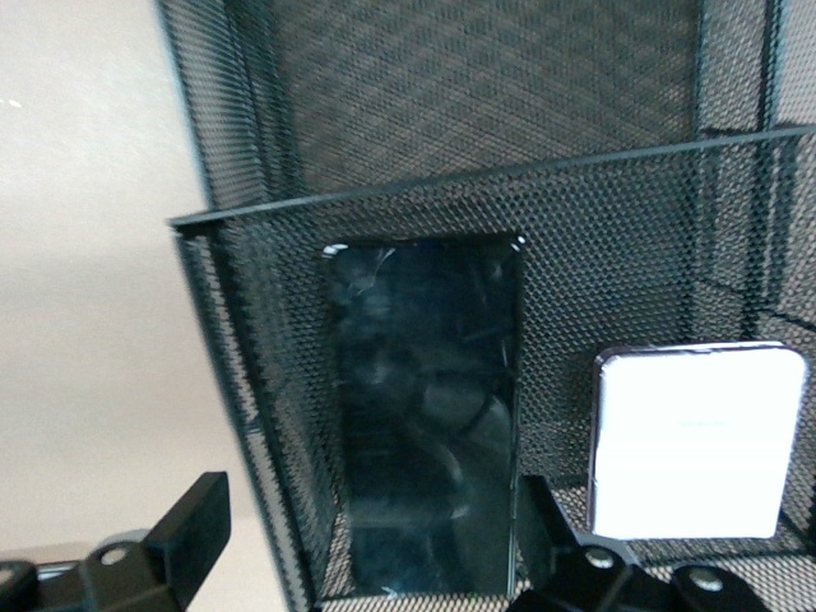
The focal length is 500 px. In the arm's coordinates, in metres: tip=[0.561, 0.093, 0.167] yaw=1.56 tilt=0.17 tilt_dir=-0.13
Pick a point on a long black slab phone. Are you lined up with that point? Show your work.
Long black slab phone: pixel (426, 434)
Going straight down, the gripper lands at: (385, 432)
Offset right in the picture ≈ 0.017 m
Offset up in the picture ≈ -0.001 m
Picture right, in the arm's axes = (cos(yaw), sin(yaw)) = (cos(1.56), sin(1.56)) = (0.011, 1.000)
Picture up, in the arm's axes = (-sin(yaw), cos(yaw)) = (-1.000, 0.011)
Move = offset right × picture right + offset up × picture up = 0.017 × (0.011, 1.000) + (-0.001) × (-1.000, 0.011) = (0.001, 0.017) m
New position = tip + move = (0.561, 0.093) + (0.001, 0.017) = (0.562, 0.110) m
Length of the move = √(0.001² + 0.017²) = 0.017 m
Lined up (within 0.02 m)? 0.017 < 0.02, so yes
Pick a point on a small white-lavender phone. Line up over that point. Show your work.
Small white-lavender phone: pixel (695, 439)
Going straight down, the gripper lands at: (385, 432)
Offset right in the picture ≈ 0.121 m
Offset up in the picture ≈ -0.001 m
Picture right, in the arm's axes = (cos(yaw), sin(yaw)) = (cos(1.56), sin(1.56)) = (0.011, 1.000)
Picture up, in the arm's axes = (-sin(yaw), cos(yaw)) = (-1.000, 0.011)
Move = offset right × picture right + offset up × picture up = 0.121 × (0.011, 1.000) + (-0.001) × (-1.000, 0.011) = (0.002, 0.121) m
New position = tip + move = (0.561, 0.093) + (0.002, 0.121) = (0.563, 0.214) m
Length of the move = √(0.002² + 0.121²) = 0.121 m
Lined up to begin with (within 0.02 m)? 0.121 ≥ 0.02, so no
